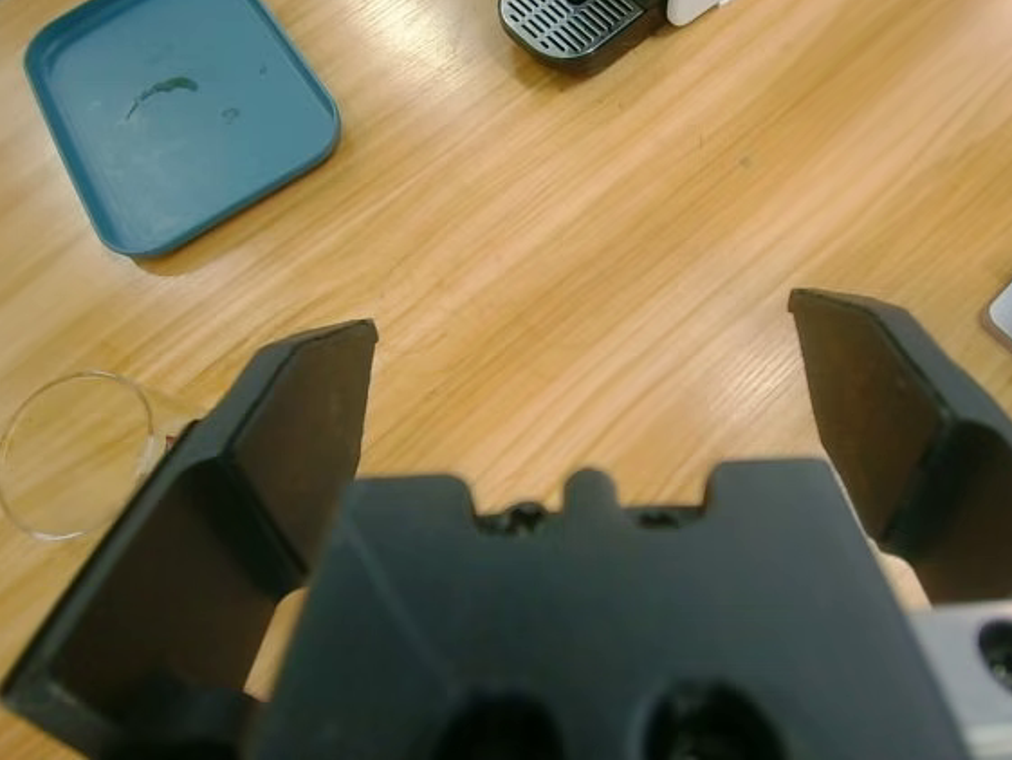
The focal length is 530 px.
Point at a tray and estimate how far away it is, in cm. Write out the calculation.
Location: (184, 109)
Endpoints: (64, 163), (285, 36)
Apparent size = sqrt((285 - 64)**2 + (163 - 36)**2) = 255 px
Actual size ~ 17.2 cm
Depth = focal length * actual size / apparent size = 530 * 17.2 / 255 = 35.7 cm
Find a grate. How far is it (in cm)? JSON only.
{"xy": [560, 9], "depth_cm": 35.9}
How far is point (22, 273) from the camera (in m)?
0.341
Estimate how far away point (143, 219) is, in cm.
34.8
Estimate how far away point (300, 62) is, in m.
0.373
